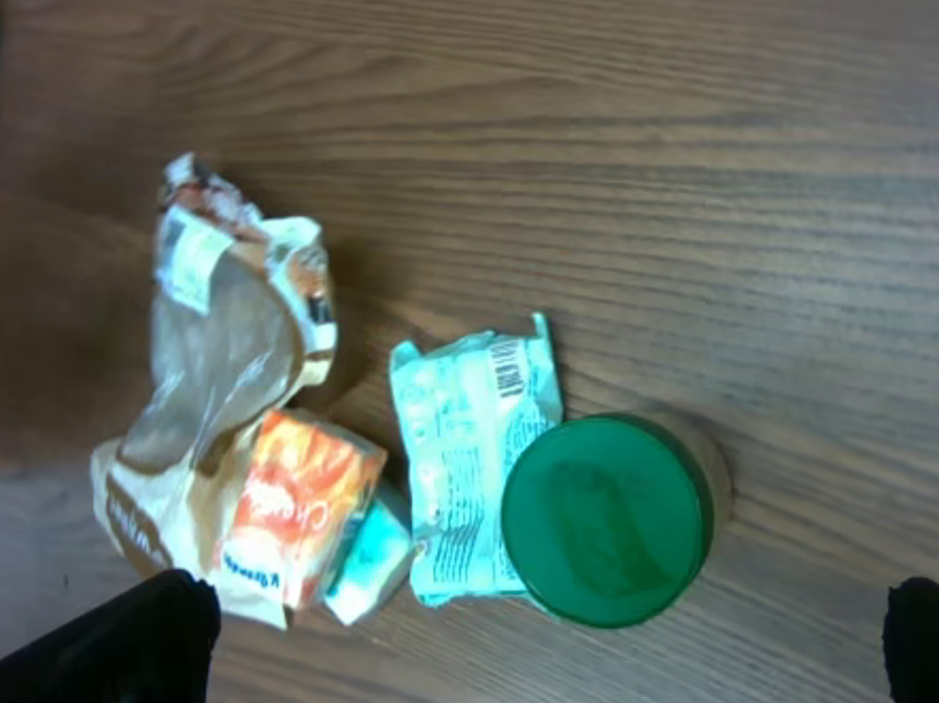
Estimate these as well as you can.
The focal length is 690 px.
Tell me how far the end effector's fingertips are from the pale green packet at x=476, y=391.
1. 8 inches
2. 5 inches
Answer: 1.
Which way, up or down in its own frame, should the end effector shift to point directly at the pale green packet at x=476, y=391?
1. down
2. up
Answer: 1.
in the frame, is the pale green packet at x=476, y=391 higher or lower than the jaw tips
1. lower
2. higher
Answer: 2.
